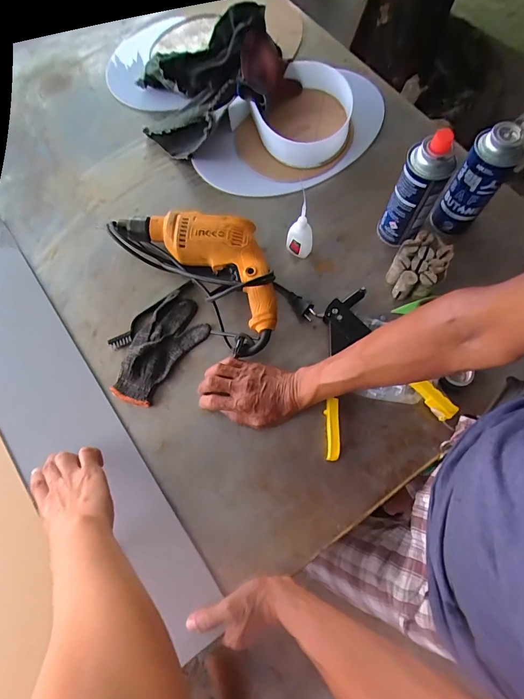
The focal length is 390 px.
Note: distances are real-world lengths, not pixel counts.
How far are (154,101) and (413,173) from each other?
549 mm

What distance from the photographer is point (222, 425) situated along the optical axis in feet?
1.858

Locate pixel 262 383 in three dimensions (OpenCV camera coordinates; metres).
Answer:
(0.001, 0.048, 0.544)

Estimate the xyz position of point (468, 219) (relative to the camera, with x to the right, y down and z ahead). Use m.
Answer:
(0.332, -0.208, 0.620)

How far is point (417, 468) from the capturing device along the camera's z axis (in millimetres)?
546

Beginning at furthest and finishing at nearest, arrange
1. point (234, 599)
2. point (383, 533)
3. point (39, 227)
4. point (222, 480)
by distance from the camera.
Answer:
point (39, 227) → point (383, 533) → point (222, 480) → point (234, 599)

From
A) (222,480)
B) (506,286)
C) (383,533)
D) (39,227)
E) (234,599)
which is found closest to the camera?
(506,286)

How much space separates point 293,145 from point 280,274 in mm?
231

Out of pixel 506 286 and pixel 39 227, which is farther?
pixel 39 227

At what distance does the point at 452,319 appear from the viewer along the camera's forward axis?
0.358m

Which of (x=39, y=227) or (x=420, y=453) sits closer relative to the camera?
(x=420, y=453)

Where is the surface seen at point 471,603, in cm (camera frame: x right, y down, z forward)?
(18.2, 22.2, 34.2)

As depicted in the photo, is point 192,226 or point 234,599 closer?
point 234,599

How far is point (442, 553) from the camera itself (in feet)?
1.376

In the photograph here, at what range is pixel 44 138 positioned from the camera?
0.731 m

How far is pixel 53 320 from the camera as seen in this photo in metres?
0.625

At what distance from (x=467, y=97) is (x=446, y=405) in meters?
1.421

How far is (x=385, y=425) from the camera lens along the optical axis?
563 mm

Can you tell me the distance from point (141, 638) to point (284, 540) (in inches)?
11.85

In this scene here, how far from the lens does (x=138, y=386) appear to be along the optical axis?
22.77 inches

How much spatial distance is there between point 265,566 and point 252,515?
0.211ft

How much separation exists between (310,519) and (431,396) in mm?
240

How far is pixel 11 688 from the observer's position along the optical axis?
58.6 cm
